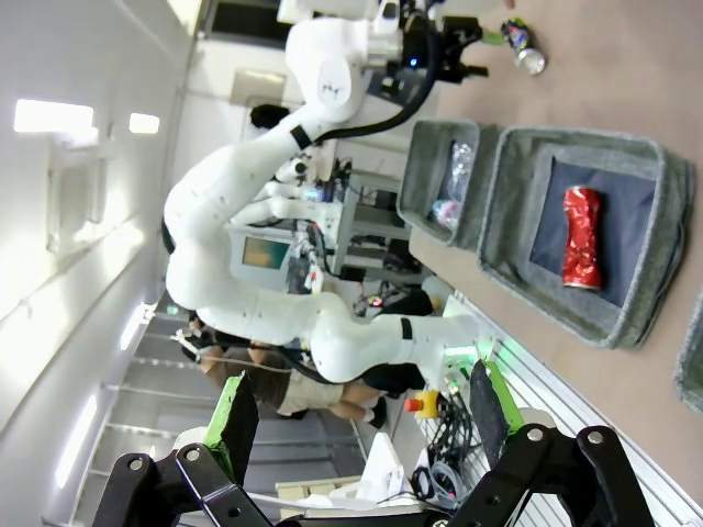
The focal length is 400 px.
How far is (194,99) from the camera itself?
4.70 meters

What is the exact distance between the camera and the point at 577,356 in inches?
18.14

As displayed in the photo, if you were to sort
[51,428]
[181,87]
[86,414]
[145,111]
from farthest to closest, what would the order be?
[181,87] → [145,111] → [86,414] → [51,428]

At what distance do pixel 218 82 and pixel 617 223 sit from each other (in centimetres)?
533.7

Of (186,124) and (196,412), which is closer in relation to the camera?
(196,412)

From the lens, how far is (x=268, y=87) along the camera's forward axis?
193.60 inches

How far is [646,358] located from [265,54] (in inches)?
214.92

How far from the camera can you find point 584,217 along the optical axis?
1.382 ft

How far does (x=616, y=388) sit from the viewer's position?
1.275ft

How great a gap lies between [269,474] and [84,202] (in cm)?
268.5

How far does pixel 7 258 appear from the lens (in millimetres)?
1517

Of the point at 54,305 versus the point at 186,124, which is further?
the point at 186,124

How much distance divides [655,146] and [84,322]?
331.7 centimetres

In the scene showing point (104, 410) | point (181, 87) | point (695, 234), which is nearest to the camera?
point (695, 234)

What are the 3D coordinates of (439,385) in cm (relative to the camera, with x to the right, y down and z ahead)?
(22.3, 27.8, 94.6)

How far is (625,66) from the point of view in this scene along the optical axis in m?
0.39

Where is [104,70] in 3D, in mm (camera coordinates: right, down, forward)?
(-1779, -1473, 2281)

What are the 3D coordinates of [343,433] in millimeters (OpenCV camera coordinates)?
(-59, 1597, 3801)

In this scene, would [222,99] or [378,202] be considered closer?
[378,202]

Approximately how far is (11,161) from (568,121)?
224.5 cm

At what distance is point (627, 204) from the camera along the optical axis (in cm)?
39.6

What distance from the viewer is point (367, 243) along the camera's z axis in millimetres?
2593

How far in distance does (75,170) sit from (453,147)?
250.2 cm
